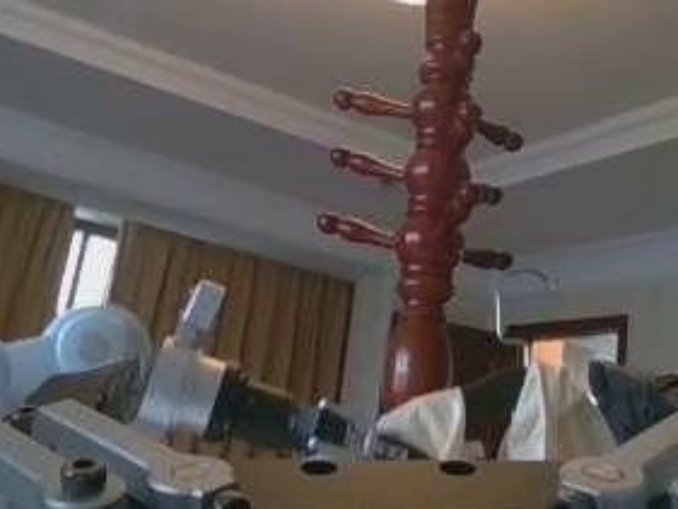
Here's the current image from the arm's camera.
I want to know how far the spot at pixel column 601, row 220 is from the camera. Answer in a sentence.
The estimated depth of the spot at pixel column 601, row 220 from the camera is 15.7 feet.
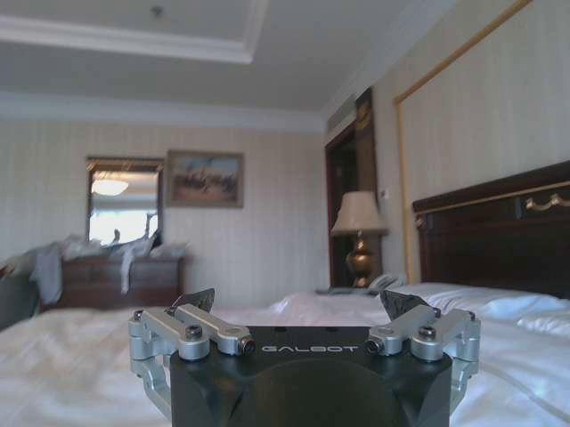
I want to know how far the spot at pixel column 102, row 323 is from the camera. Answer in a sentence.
The estimated depth of the spot at pixel column 102, row 323 from the camera is 4.5 feet.
